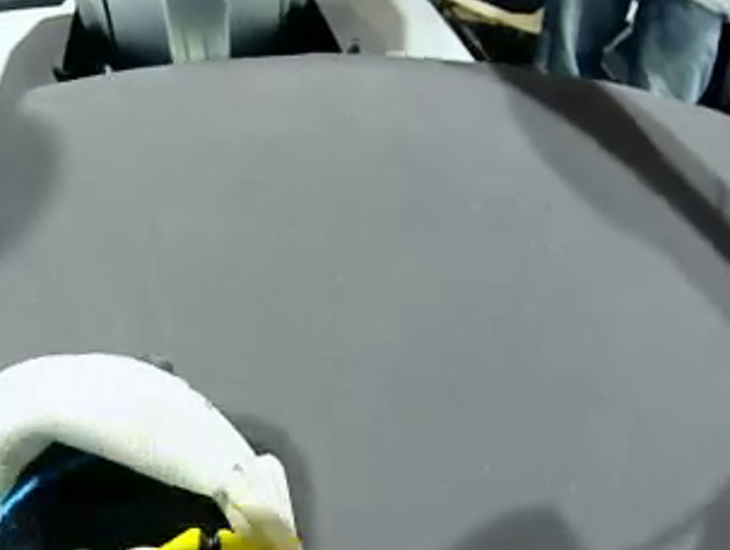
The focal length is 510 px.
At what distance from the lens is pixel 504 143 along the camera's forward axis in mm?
302

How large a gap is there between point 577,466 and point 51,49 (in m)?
0.805

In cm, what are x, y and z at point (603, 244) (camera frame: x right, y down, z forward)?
(14.1, -2.1, 27.6)

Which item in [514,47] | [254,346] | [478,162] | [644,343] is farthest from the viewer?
[514,47]

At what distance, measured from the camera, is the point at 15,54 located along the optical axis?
1.957ft

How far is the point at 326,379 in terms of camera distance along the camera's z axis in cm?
20.0

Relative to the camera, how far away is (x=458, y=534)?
178mm

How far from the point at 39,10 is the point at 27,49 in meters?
0.140

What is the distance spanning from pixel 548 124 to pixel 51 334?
1.053 ft

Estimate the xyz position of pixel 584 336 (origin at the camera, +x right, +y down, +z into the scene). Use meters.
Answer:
(0.112, 0.026, 0.239)

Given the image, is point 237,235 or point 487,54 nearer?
point 237,235

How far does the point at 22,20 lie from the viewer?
0.653 metres

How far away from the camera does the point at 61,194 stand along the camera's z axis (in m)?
0.223

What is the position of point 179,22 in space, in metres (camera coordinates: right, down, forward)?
(-0.199, -0.309, 0.530)

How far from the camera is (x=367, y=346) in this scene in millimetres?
211

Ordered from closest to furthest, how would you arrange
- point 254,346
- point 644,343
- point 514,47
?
1. point 254,346
2. point 644,343
3. point 514,47

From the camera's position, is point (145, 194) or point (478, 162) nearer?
point (145, 194)

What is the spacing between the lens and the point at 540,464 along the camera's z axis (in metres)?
0.200

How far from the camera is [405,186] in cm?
26.3

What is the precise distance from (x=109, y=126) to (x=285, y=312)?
15.2 cm

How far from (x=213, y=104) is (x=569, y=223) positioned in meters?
0.212

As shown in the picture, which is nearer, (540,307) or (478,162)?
(540,307)

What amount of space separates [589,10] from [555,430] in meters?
0.987
